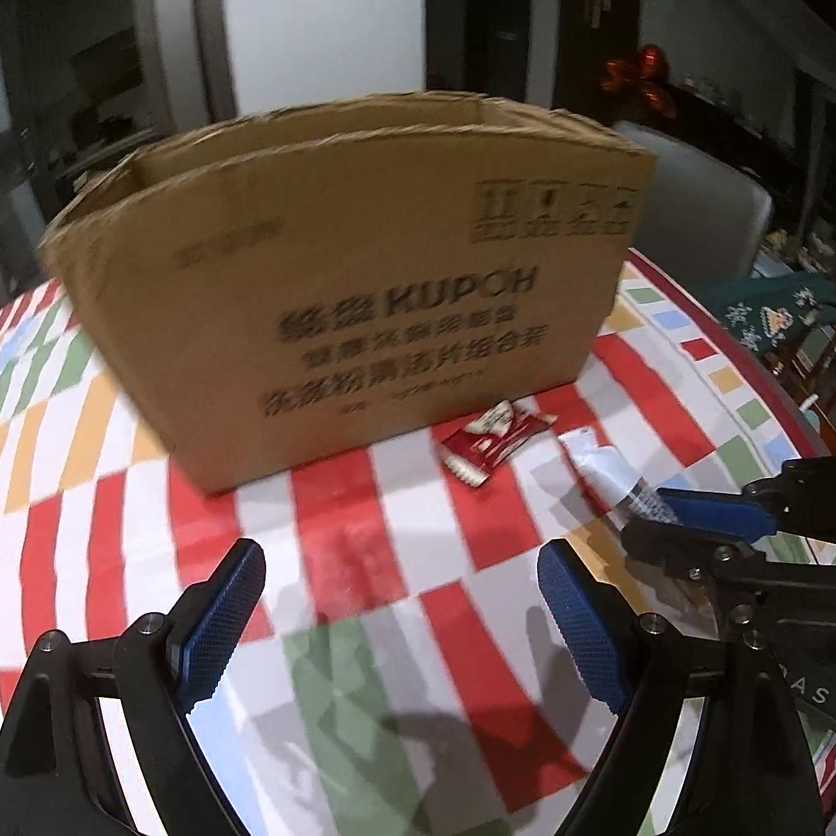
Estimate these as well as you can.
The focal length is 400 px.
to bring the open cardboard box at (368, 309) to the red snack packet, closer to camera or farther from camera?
farther

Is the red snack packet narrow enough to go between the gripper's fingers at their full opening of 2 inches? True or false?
true

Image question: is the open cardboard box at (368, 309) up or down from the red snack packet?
up

